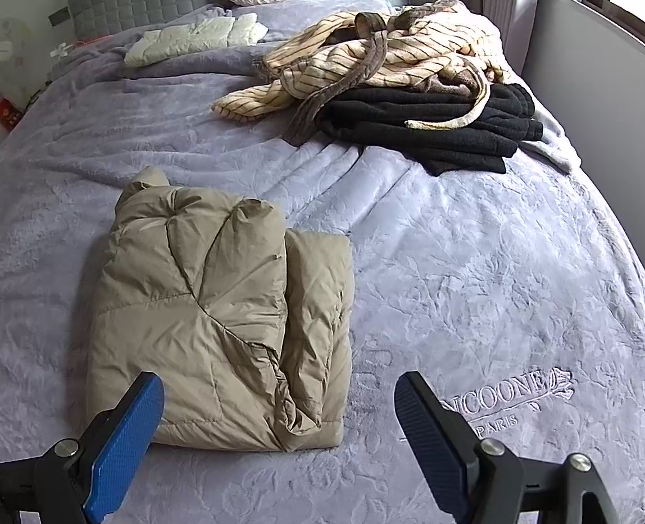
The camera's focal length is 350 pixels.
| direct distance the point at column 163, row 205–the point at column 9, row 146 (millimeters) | 844 |
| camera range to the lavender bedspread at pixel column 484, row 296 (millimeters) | 414 |
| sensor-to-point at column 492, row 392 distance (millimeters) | 344 |
